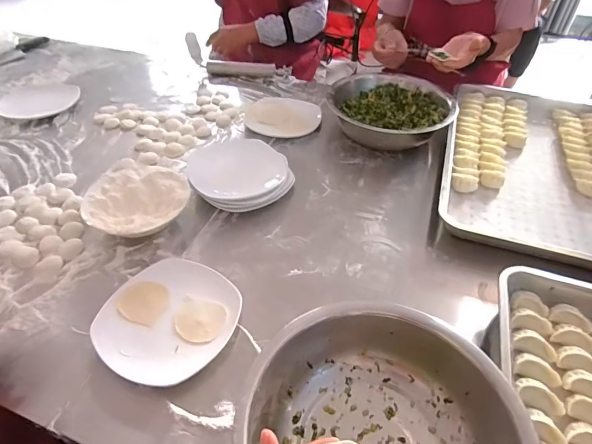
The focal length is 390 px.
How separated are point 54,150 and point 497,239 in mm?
898

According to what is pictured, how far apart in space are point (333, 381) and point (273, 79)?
885mm

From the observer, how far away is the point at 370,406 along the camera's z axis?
474 millimetres

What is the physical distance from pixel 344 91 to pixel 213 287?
0.60 meters

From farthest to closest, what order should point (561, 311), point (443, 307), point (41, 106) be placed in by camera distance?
point (41, 106)
point (443, 307)
point (561, 311)

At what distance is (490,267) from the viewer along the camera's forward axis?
2.185 feet

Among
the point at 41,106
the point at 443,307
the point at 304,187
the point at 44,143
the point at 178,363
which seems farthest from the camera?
the point at 41,106

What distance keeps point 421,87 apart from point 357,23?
0.61m

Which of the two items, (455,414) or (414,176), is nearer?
(455,414)

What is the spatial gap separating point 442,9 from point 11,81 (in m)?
1.22

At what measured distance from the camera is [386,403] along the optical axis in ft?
1.56

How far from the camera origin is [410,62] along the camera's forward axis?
1.16m

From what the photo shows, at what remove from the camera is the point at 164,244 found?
655 mm

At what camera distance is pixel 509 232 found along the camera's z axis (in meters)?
0.69

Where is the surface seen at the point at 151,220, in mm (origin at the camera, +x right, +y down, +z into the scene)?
(-236, -2, 629)

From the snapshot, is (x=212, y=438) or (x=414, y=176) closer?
(x=212, y=438)

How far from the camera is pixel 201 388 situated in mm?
489

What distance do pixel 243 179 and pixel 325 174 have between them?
0.18 m

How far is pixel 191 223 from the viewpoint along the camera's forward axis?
70.2 cm

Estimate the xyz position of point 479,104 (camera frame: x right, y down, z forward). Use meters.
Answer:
(0.465, -0.297, 0.982)

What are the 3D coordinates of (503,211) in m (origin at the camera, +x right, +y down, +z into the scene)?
(0.389, -0.019, 0.728)

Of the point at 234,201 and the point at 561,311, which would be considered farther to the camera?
the point at 234,201

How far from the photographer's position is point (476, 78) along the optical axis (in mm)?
1142
